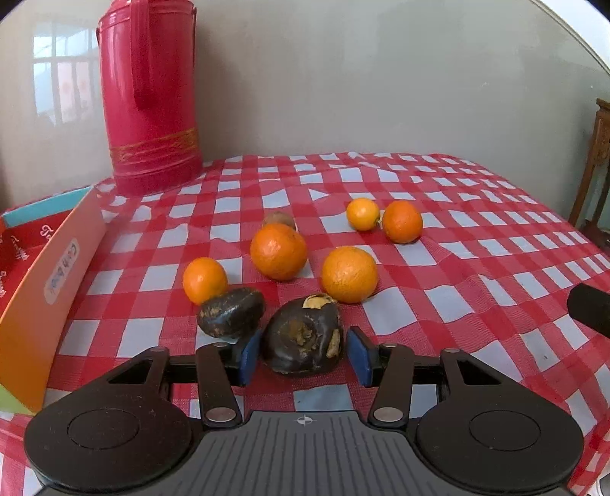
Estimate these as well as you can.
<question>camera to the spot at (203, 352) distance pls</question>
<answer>About 9.3cm from the camera.</answer>
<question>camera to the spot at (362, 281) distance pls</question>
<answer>About 17.8cm from the camera.</answer>
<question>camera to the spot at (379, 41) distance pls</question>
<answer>About 39.5cm from the camera.</answer>
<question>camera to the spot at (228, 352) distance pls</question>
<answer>About 10.1cm from the camera.</answer>
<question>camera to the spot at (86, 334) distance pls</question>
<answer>About 15.5cm from the camera.</answer>
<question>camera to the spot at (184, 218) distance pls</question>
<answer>About 28.9cm from the camera.</answer>
